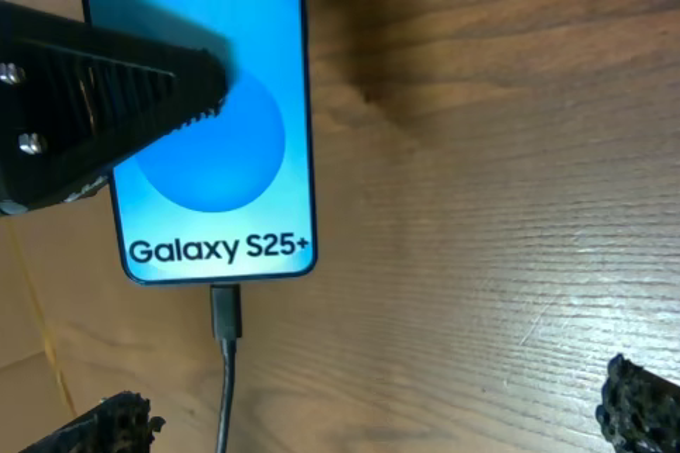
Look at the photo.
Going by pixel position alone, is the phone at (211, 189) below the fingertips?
no
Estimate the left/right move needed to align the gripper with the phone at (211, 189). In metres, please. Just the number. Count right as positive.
-0.054
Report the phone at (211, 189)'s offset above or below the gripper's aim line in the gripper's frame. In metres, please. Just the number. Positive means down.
-0.021
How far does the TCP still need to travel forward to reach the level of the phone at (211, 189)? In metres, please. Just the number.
0.092
